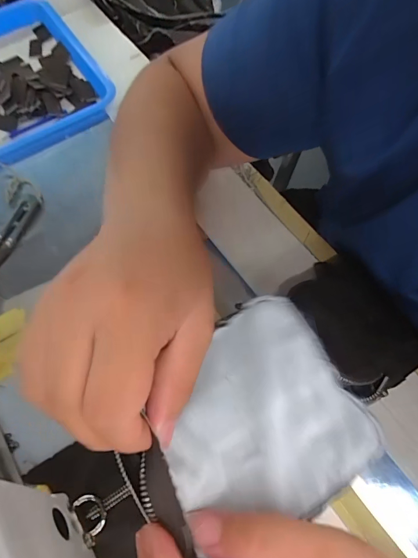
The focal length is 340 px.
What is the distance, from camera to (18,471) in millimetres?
264

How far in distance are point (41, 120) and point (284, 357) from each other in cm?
45.2

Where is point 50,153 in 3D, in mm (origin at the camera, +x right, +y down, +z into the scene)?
(-203, -154, 426)

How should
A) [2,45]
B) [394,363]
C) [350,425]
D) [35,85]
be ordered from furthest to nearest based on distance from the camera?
1. [2,45]
2. [35,85]
3. [394,363]
4. [350,425]

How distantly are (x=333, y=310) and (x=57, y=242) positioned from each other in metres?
0.29

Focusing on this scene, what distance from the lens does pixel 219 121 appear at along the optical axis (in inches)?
13.23

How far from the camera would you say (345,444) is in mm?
201

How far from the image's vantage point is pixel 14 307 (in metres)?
0.34

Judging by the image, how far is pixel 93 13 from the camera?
1.915 ft

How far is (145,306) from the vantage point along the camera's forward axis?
13.4 cm

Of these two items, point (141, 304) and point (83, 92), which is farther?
point (83, 92)

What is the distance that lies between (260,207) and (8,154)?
0.32 m

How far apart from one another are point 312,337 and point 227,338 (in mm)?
56

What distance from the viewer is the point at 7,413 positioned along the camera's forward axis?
0.29 meters

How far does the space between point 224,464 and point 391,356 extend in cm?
21.4

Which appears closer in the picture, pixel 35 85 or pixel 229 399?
pixel 229 399

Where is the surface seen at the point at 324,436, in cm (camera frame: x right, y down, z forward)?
(6.6, 9.4, 20.3)

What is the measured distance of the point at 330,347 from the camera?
0.31 meters

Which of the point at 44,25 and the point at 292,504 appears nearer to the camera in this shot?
the point at 292,504

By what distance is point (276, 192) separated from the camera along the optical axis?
1.443 feet

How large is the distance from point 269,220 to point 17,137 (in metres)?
0.35

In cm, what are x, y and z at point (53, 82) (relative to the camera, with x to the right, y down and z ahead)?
(-22.5, -27.5, 49.1)

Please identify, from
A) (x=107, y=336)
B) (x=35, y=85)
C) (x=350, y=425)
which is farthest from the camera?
(x=35, y=85)
